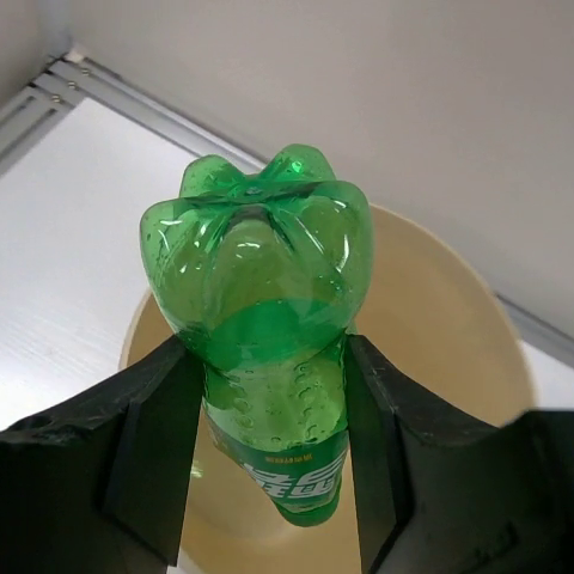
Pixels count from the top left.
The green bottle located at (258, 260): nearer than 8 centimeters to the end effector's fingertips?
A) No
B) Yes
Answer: B) Yes
